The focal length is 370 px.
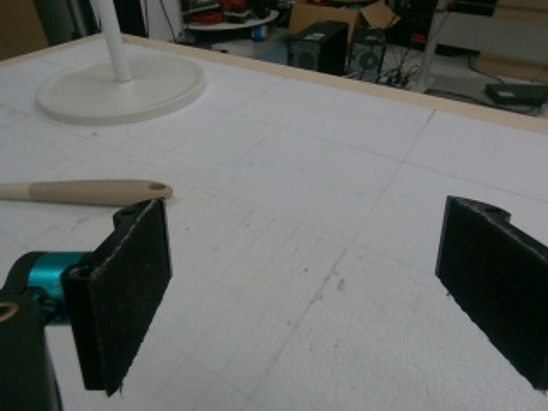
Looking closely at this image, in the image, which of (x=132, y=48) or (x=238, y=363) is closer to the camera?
(x=238, y=363)

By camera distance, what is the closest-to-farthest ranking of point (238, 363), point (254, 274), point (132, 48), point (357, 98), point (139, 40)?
point (238, 363)
point (254, 274)
point (357, 98)
point (132, 48)
point (139, 40)

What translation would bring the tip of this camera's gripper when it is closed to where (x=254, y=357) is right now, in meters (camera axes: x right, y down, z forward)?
(-0.017, 0.074, 0.085)

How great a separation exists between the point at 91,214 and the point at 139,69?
0.978 ft

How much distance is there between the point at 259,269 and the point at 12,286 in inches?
7.15

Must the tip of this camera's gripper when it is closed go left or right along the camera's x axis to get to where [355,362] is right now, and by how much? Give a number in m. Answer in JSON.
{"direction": "right", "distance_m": 0.036}

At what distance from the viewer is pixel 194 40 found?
2.856m

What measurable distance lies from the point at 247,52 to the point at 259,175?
8.627ft

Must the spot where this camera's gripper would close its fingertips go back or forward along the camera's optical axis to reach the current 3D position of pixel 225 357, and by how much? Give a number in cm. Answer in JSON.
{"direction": "forward", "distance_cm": 8.5}

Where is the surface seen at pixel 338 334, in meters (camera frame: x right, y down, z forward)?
(0.036, 0.072, 0.209)

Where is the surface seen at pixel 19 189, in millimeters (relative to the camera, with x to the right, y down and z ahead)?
(-207, -13, 296)

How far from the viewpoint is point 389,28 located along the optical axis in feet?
8.306

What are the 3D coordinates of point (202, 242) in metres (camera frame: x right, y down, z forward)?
(-0.051, 0.026, 0.264)

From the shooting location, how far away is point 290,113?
423 mm

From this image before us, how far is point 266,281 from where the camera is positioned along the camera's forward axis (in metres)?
0.238

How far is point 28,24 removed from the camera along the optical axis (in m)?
1.700

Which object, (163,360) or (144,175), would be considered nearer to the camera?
(163,360)

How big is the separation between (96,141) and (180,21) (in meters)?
2.551

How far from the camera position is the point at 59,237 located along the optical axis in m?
0.267

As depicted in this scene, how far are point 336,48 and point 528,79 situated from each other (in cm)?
118.6

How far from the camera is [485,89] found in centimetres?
207.2

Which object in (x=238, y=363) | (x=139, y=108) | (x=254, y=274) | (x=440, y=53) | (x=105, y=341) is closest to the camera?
(x=105, y=341)

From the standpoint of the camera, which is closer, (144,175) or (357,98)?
(144,175)

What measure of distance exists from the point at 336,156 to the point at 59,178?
0.828ft

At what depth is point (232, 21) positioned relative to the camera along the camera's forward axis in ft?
9.456

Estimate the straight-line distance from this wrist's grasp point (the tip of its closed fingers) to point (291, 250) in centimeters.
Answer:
14.8

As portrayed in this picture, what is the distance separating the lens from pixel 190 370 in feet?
0.629
